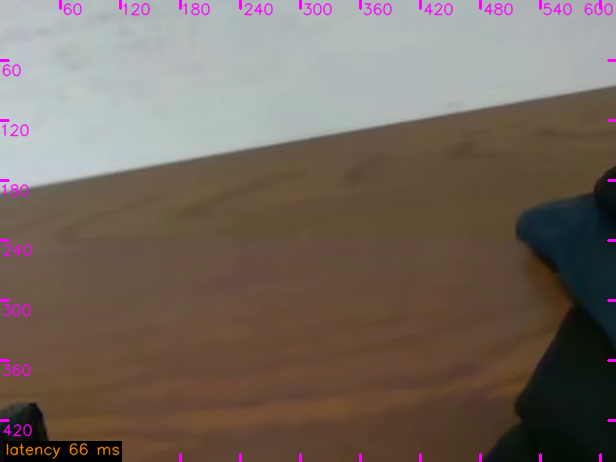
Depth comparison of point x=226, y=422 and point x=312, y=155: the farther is point x=312, y=155.
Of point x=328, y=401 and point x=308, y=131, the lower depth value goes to point x=328, y=401.
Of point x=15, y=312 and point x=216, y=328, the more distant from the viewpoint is point x=15, y=312.
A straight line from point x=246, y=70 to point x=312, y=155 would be 9.3 cm long.
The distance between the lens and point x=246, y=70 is 57.7 cm.
